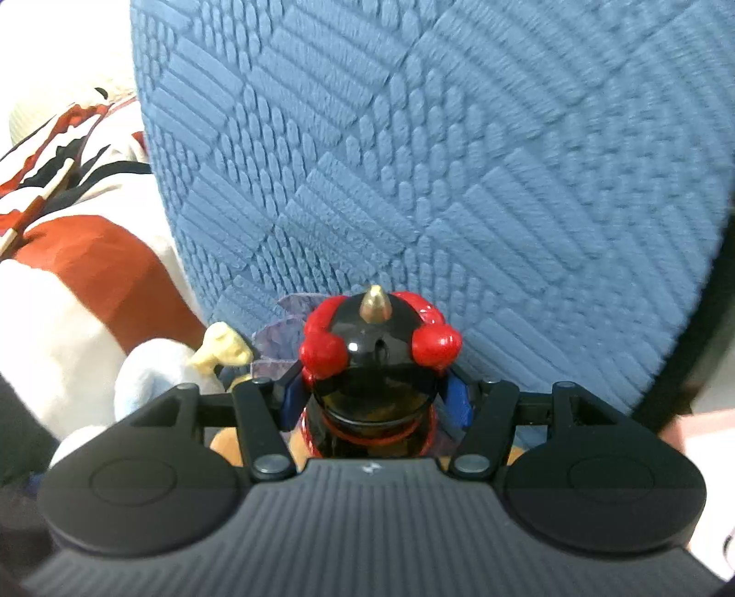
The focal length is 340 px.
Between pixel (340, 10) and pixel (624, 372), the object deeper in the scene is pixel (624, 372).
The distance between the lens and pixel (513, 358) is 19.2 cm.
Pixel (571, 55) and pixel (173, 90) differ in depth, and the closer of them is pixel (571, 55).
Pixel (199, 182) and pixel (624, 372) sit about 30.1 cm from each other.
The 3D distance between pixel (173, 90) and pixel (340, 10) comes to 13.1 cm.
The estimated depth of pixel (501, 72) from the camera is 11.1 cm.
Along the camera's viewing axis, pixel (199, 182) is 20.8 cm out.
